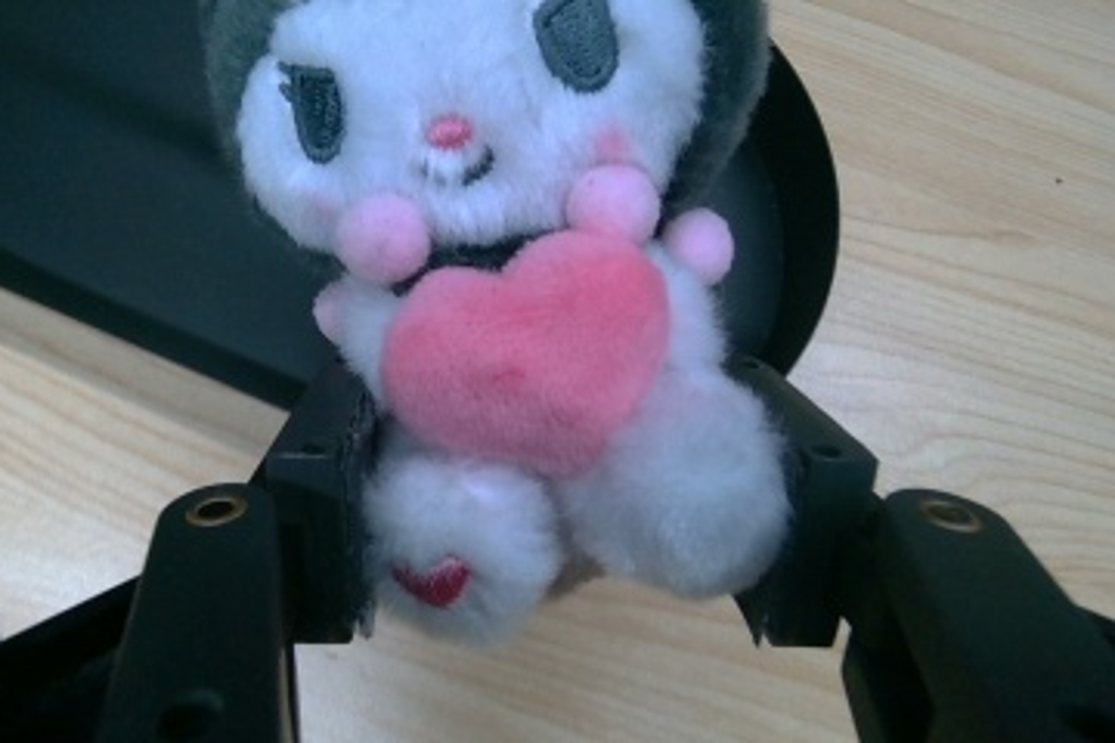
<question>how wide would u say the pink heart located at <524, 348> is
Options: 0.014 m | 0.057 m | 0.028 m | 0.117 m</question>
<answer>0.028 m</answer>
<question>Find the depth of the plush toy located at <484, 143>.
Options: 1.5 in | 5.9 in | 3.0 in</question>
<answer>3.0 in</answer>
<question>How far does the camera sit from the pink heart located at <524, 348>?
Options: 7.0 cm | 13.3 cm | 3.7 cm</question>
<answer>7.0 cm</answer>
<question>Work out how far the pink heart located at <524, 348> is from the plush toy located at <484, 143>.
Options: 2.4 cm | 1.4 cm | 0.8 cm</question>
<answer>2.4 cm</answer>
